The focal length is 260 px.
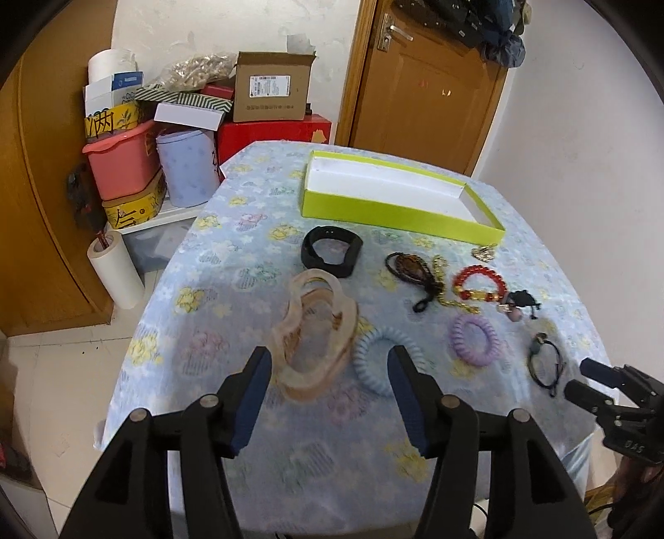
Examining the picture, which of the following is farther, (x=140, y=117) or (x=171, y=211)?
(x=171, y=211)

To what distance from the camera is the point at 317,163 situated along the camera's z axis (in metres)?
0.374

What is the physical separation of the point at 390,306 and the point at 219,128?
0.797 m

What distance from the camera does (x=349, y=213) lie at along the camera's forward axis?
0.279 meters

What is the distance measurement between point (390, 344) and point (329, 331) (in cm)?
4.7

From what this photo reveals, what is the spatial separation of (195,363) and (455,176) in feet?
1.984

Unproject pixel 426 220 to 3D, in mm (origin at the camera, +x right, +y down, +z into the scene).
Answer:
(119, -78, 287)

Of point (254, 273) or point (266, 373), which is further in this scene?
point (254, 273)

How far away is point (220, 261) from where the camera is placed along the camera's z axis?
8.61 inches

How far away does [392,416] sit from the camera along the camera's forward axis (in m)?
0.147

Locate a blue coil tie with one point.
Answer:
[384, 359]

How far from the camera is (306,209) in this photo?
276 millimetres

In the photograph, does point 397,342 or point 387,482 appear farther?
point 397,342

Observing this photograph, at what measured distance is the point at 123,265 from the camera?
0.612m

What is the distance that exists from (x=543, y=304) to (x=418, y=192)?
0.863ft

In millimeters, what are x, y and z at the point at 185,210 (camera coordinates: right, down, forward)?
(-466, -241, 713)

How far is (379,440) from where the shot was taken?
135 mm

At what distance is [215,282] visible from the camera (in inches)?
7.89
